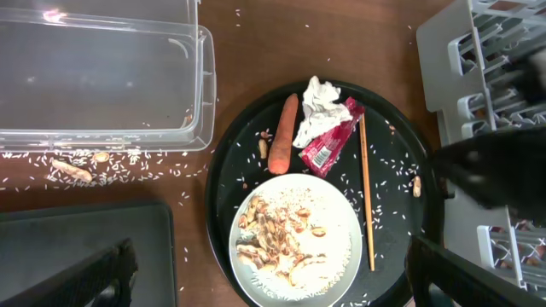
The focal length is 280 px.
Would the horizontal pixel coordinate of the centre be smaller than that of the round black tray seen at (380,286)? -> yes
Facing the camera, which way do I nudge the white tissue seen at (325,113) so it gets nearer the beige scrap seen at (80,174), my left or right? -> right
Panning a tight window horizontally from the white tissue seen at (325,113) toward the beige scrap seen at (80,174): is that a pan to the right or left? -> left
